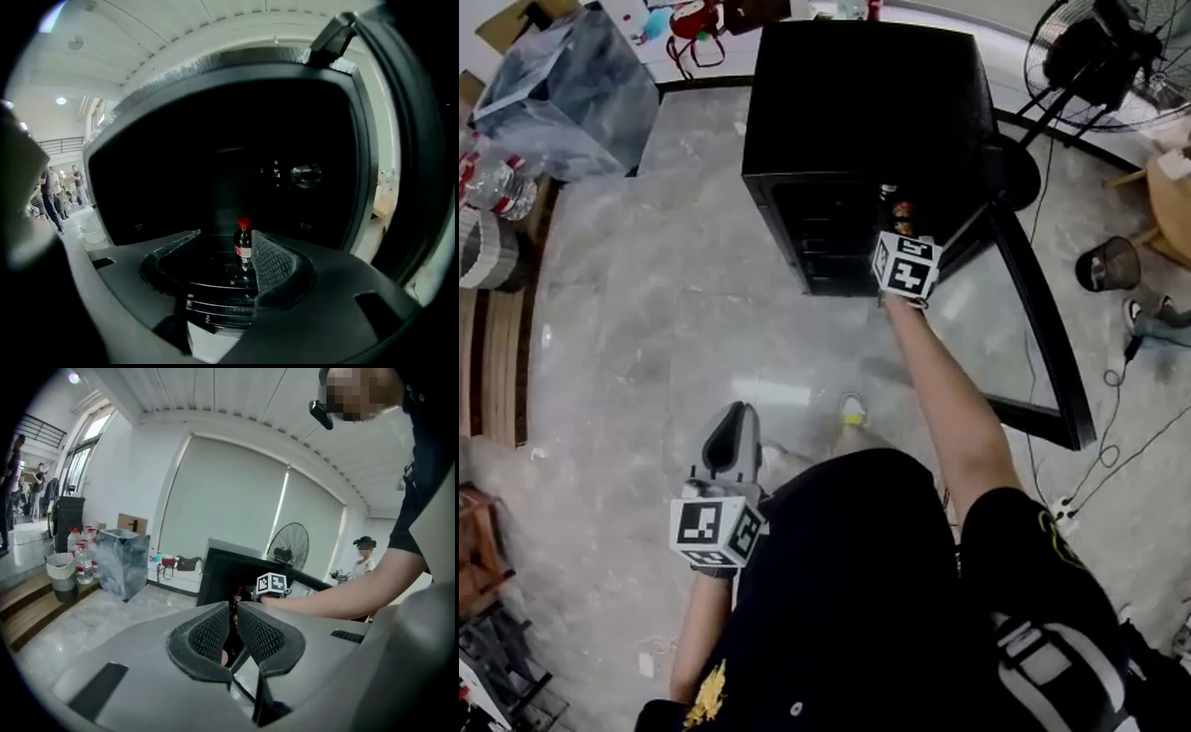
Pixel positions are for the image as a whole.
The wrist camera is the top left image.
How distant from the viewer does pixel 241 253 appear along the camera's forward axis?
0.749 feet

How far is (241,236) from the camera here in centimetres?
23.3

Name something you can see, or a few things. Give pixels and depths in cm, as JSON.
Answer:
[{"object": "small dark soda bottle", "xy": [243, 244], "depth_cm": 22.6}]
